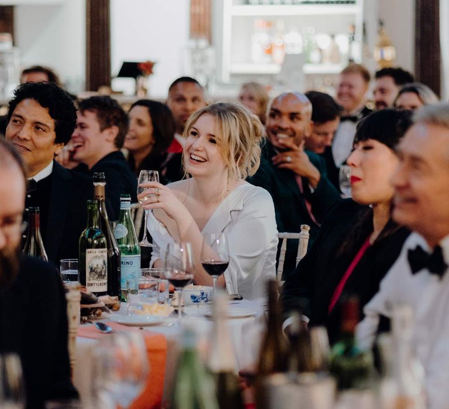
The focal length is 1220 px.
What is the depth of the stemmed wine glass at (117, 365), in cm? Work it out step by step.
Edges: (120, 332), (120, 408)
Real size ≈ 11.8 cm
Size in the image = 408 − 332 = 76 px
Distance = focal length × real size / size in the image = 1220 × 11.8 / 76 = 189.4 cm
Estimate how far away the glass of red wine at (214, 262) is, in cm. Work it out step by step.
Edges: (214, 234), (214, 290)
Real size ≈ 17.5 cm
Size in the image = 290 − 234 = 56 px
Distance = focal length × real size / size in the image = 1220 × 17.5 / 56 = 381.2 cm
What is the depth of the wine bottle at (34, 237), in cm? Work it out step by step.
Edges: (35, 207), (44, 261)
Real size ≈ 16.7 cm
Size in the image = √((44 − 35)² + (261 − 207)²) = 55 px
Distance = focal length × real size / size in the image = 1220 × 16.7 / 55 = 370.4 cm
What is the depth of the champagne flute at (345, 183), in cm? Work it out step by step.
Edges: (343, 164), (345, 198)
Real size ≈ 17.4 cm
Size in the image = √((345 − 343)² + (198 − 164)²) = 34 px
Distance = focal length × real size / size in the image = 1220 × 17.4 / 34 = 624.4 cm
